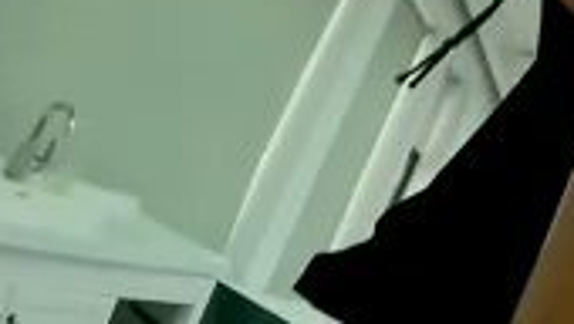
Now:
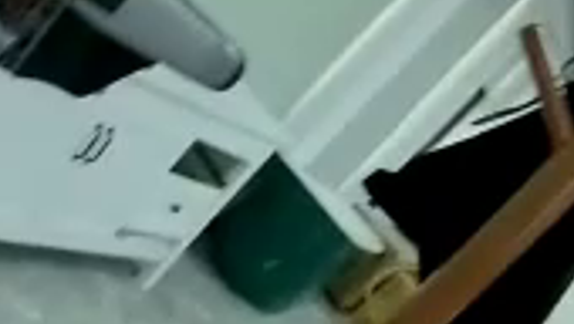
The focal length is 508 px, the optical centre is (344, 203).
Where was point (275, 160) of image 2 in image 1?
[222, 292]
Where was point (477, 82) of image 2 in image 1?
[406, 146]
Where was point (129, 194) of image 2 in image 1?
out of view
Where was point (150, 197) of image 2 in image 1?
out of view
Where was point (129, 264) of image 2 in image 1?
out of view
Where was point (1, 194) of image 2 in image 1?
out of view
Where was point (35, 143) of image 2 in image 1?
out of view
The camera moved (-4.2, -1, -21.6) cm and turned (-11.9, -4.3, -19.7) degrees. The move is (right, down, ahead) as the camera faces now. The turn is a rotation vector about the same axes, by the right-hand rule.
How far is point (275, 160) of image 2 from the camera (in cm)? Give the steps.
Match in image 1: (222, 292)
Lens distortion: small
Corrected for the turn = (222, 292) rotated by (11.9, 4.3, 19.7) degrees = (257, 148)
Shift in x = 257 − 275 = -18 px
Pixels from centre = 257 − 344 = -87 px
Depth = (focal length × move right − pixels from centre × move ahead) ÷ shift = (508 × (-4.2) − (-87) × (-21.6)) ÷ (-18) = (-2133.6 − 1879.2) ÷ (-18) = -4012.8 ÷ (-18) = 222.9 cm
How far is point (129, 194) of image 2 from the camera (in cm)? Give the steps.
Match in image 1: out of view, so can't triangulate
Estimated depth ≈ 143.5 cm
